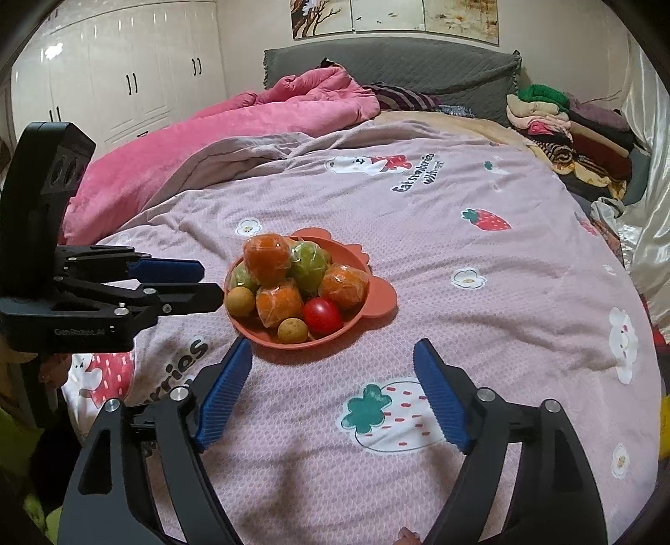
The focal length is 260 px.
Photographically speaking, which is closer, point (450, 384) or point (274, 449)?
point (450, 384)

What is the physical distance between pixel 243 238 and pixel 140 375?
0.199m

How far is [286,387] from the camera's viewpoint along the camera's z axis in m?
0.172

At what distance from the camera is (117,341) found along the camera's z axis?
0.079 metres

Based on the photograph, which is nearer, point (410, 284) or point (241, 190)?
point (410, 284)

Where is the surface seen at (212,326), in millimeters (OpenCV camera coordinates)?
(-110, 47, 217)

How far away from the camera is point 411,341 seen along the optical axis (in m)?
0.184

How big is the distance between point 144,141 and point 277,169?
363 millimetres

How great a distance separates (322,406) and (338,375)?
0.026 meters

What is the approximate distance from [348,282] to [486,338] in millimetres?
125

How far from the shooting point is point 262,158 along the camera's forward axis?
494mm

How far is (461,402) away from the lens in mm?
68

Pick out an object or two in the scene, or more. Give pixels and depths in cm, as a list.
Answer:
- red tomato (323, 315): 19.9 cm
- pink duvet (259, 126): 53.2 cm
- orange bear-eared plate (377, 299): 20.3 cm
- bedspread (481, 326): 18.3 cm

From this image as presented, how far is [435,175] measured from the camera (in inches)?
16.71

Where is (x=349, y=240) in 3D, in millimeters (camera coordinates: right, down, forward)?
(20, -40, 291)

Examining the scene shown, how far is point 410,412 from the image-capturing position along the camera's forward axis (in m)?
0.146

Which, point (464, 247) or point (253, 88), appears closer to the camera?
point (464, 247)

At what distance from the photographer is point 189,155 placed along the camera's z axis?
0.422 meters
